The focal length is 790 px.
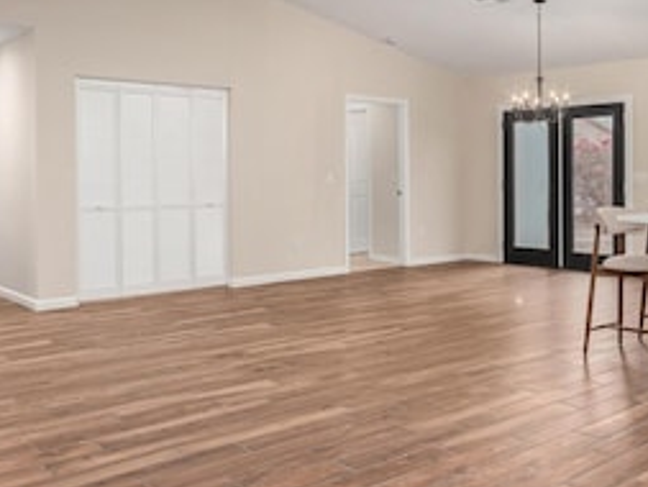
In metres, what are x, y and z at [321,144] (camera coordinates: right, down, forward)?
(0.00, -1.16, 9.08)

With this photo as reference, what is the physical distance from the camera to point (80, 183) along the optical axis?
758 cm

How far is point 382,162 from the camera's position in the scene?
34.0ft

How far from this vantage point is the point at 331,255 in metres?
9.30

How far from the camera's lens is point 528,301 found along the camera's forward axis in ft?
23.6

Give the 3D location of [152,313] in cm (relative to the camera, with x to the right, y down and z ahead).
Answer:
(-144, 58, 699)

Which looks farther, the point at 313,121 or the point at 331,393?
the point at 313,121

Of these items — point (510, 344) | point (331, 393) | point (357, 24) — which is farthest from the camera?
point (357, 24)

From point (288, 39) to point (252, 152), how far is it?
1335 millimetres

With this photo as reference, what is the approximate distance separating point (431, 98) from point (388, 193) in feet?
4.50

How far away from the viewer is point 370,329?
6102mm

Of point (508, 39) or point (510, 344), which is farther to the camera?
point (508, 39)

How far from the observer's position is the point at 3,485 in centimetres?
327

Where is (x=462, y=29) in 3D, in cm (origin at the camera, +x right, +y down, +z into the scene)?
(153, -235, 832)

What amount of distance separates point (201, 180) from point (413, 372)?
4269 mm

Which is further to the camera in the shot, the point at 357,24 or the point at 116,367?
the point at 357,24

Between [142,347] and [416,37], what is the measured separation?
5.07 meters

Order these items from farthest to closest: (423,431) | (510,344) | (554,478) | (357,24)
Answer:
1. (357,24)
2. (510,344)
3. (423,431)
4. (554,478)

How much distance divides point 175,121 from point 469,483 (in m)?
5.85

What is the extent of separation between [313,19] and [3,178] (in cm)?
366

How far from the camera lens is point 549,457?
3315 mm

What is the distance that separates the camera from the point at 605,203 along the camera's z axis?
902 centimetres

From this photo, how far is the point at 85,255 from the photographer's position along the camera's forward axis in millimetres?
7666
